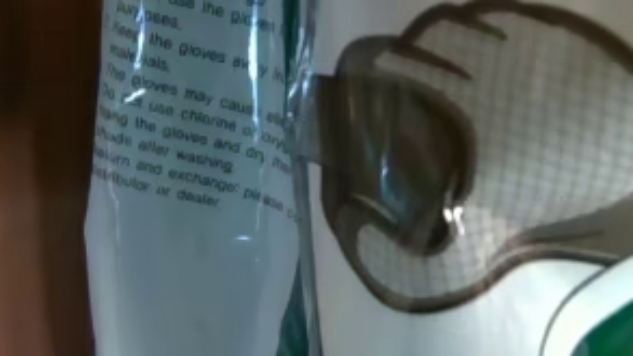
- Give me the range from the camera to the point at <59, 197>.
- Its depth is about 15.8 centimeters.
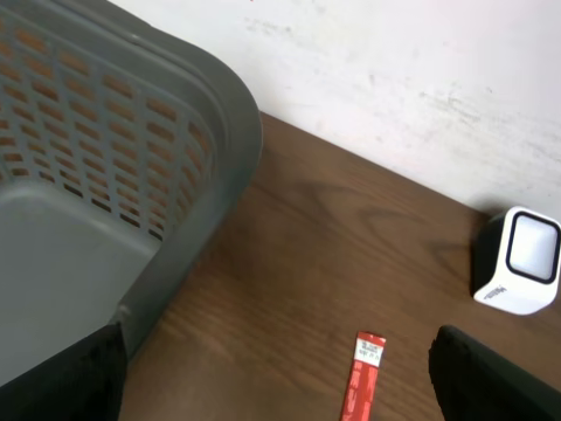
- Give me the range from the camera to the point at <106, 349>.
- Its depth is about 8.4 centimeters.
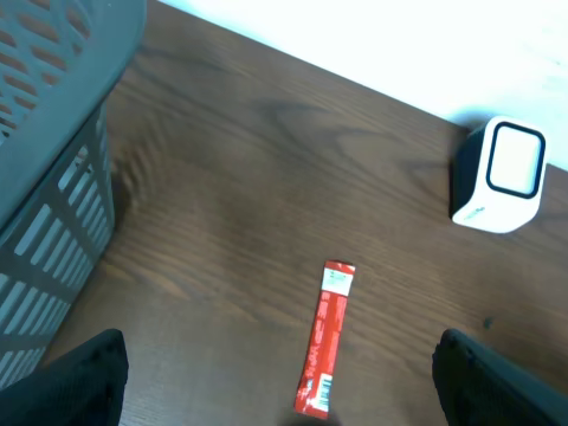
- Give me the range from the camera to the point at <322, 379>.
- Its depth is about 38.7 centimeters.
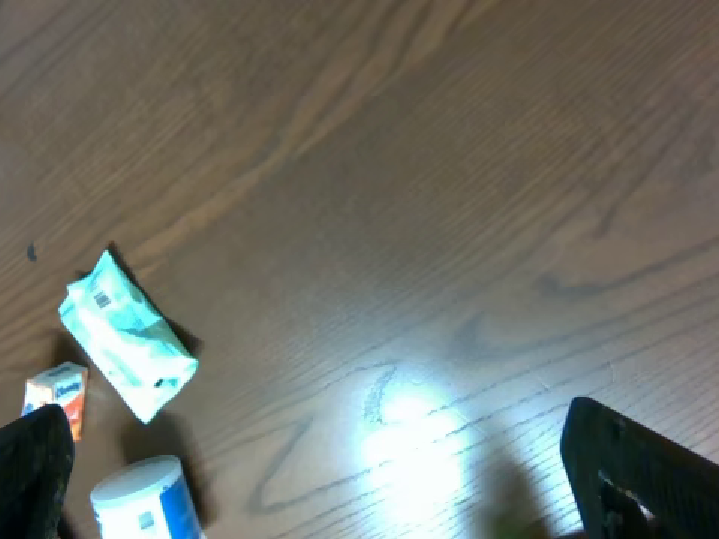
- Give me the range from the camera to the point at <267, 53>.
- Its depth is about 37.0 centimeters.
